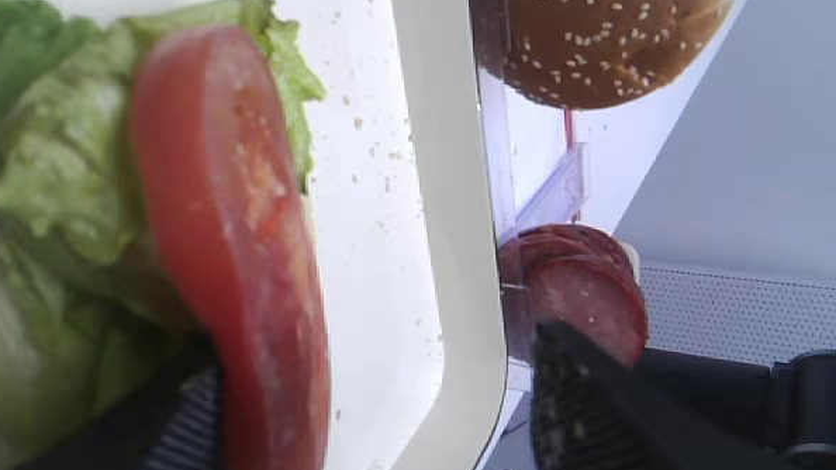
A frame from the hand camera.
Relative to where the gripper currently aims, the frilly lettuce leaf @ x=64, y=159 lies 5 centimeters to the left and 4 centimeters up.
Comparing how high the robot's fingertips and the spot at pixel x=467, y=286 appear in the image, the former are lower.
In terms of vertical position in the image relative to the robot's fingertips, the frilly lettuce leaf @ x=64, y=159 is further up.
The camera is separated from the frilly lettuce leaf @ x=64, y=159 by 10 centimeters.
